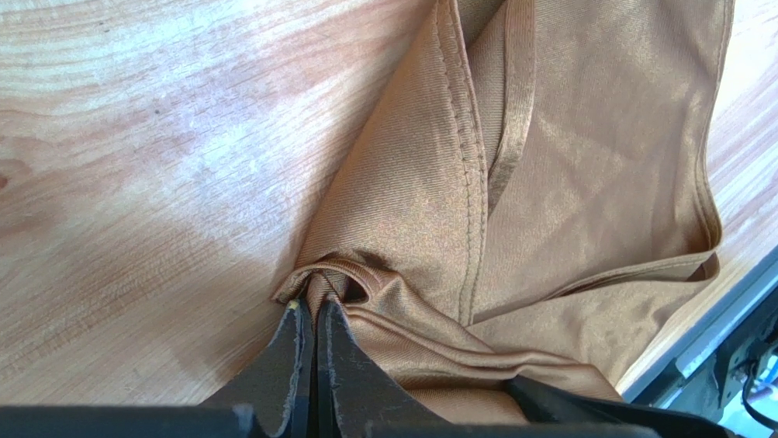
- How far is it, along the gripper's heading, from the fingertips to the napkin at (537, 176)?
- 0.067 m
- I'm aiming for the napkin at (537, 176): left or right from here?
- Right
